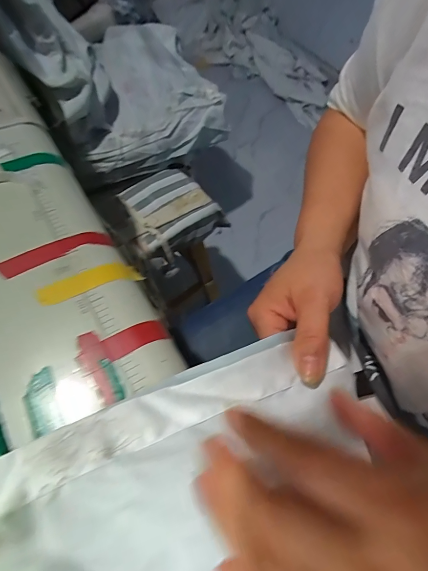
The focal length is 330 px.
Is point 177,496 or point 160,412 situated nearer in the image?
point 177,496

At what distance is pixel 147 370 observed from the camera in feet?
0.736

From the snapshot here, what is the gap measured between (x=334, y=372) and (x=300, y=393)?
31 mm

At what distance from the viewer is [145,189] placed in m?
0.750

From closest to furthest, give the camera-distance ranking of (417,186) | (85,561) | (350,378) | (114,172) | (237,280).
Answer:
(85,561)
(417,186)
(350,378)
(114,172)
(237,280)

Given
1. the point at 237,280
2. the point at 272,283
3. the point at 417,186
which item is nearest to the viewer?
the point at 417,186

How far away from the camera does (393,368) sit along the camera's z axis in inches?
9.83

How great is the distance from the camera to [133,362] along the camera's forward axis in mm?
226

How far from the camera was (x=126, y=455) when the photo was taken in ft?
0.632

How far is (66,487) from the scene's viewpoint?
185 millimetres

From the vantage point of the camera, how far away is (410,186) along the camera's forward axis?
205mm

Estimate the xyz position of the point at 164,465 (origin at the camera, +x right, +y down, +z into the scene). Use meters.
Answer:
(-0.028, 0.100, 0.186)

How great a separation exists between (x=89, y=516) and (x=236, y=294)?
31.8cm

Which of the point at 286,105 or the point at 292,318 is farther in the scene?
the point at 286,105

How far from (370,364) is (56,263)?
28.1 centimetres

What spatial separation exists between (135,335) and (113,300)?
0.033 m

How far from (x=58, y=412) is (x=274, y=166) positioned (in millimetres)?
1394

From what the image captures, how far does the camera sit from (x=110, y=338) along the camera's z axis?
234mm

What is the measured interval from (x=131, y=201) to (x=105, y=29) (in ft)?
2.013

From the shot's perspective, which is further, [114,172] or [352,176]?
[114,172]

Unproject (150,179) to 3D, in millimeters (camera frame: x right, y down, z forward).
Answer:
(-144, -241, 760)

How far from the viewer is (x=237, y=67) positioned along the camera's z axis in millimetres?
1694

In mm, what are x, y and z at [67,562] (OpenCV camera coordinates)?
(-75, 142, 171)
